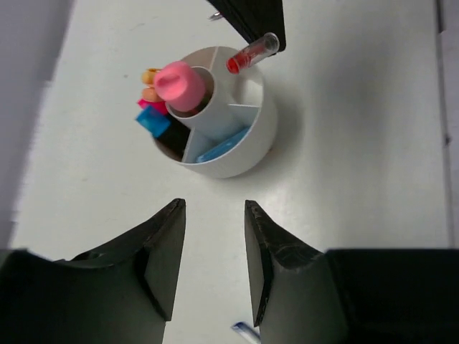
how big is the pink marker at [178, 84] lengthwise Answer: 6 cm
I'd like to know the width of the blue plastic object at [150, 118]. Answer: 3 cm
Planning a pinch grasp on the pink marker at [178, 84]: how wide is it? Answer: 4 cm
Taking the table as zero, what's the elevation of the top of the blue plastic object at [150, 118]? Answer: 12 cm
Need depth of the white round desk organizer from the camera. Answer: 39 cm
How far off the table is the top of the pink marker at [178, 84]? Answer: 16 cm
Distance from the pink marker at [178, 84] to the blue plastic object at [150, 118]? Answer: 8 cm
